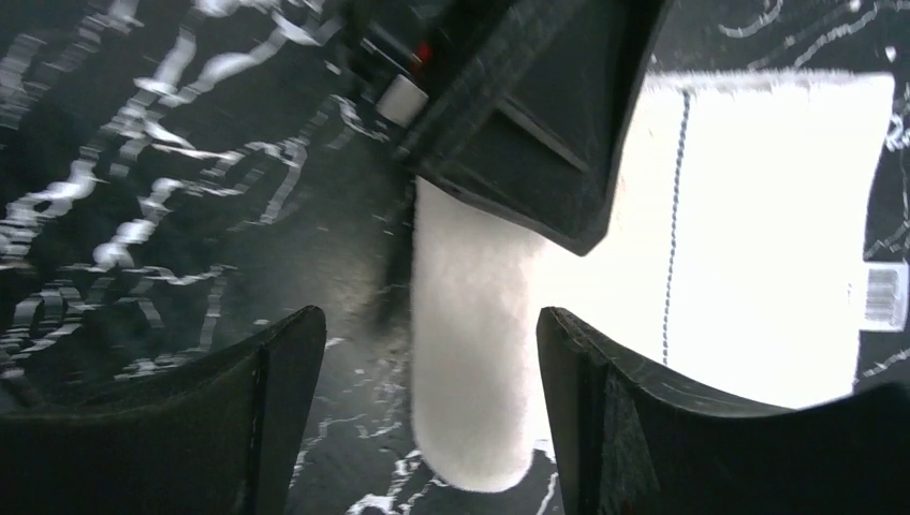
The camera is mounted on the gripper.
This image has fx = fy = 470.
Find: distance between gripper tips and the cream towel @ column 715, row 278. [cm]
Approximately 14.0 centimeters.
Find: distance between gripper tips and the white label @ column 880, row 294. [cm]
Approximately 21.3 centimeters.
